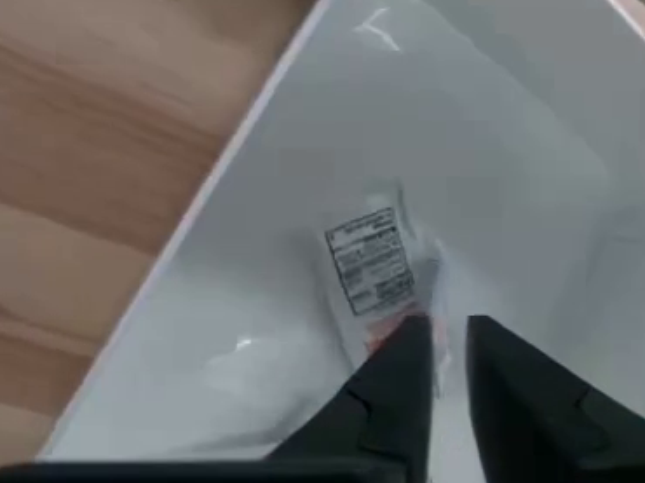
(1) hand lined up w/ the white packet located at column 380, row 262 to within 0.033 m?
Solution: yes
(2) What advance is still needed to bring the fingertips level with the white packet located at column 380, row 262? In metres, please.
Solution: Around 0.053 m forward.
